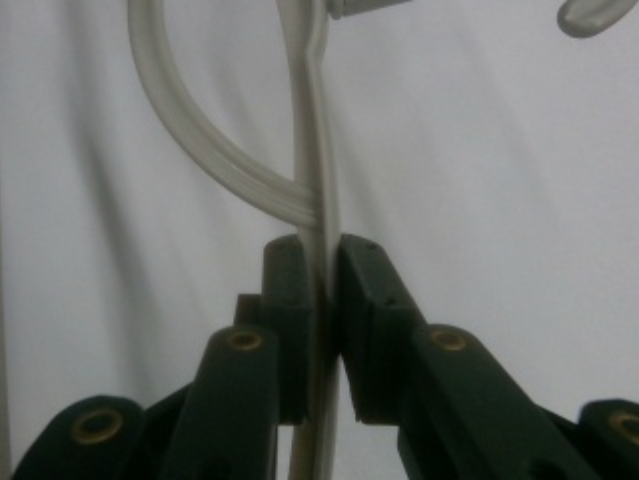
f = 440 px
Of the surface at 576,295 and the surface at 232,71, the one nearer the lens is the surface at 232,71.
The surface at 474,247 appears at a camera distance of 9.0 inches.
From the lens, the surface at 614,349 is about 9.7 inches away.
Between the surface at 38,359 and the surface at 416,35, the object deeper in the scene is the surface at 416,35.
